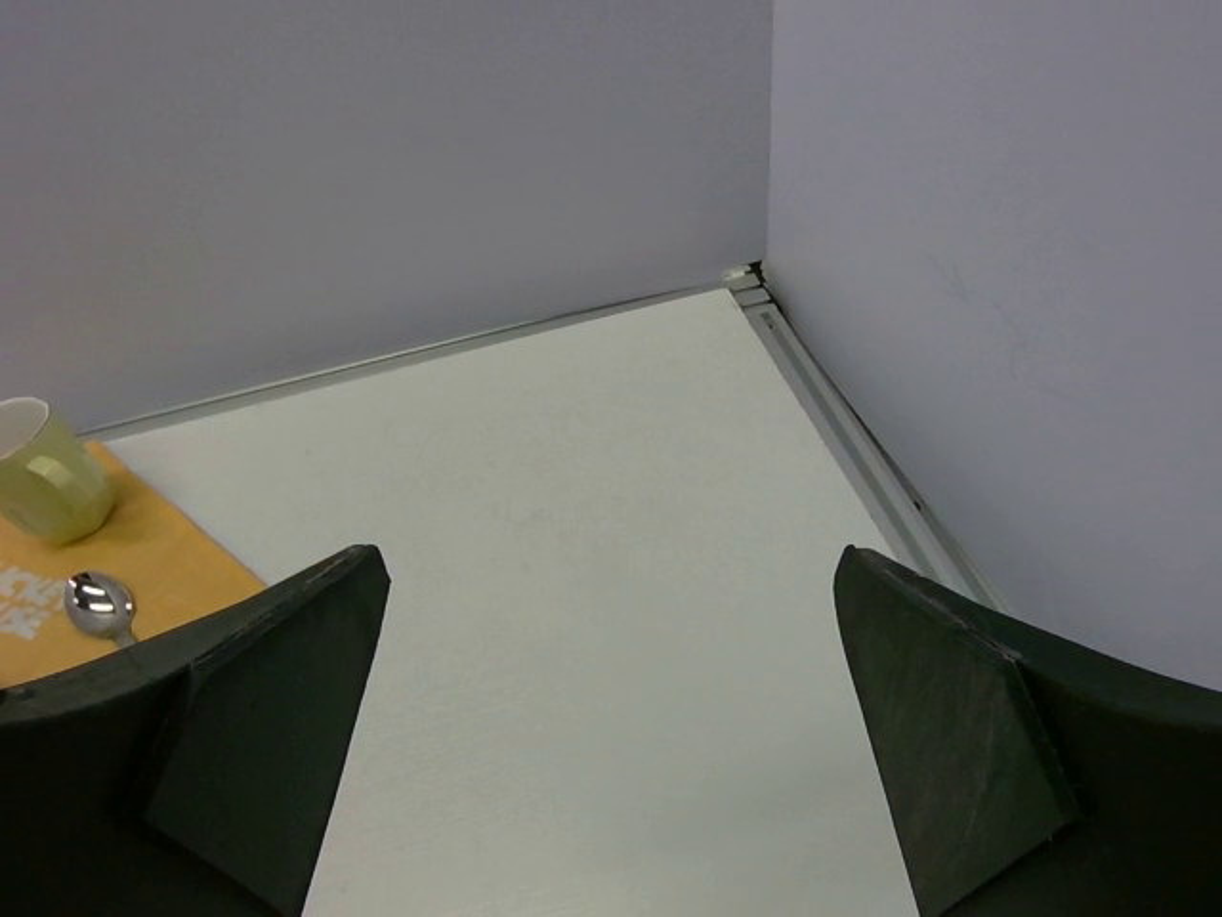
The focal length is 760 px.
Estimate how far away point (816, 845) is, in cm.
41.6
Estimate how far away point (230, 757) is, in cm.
9.1
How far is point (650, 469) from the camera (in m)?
0.625
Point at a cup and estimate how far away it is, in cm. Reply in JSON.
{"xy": [58, 495], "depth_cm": 60.7}
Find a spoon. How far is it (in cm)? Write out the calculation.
Position in the image: (100, 606)
Edges: (65, 609), (134, 609)
Size in pixels = 134 - 65 = 69 px
Physical size ~ 5.3 cm
Depth = focal length * physical size / size in pixels = 760 * 5.3 / 69 = 58.4 cm
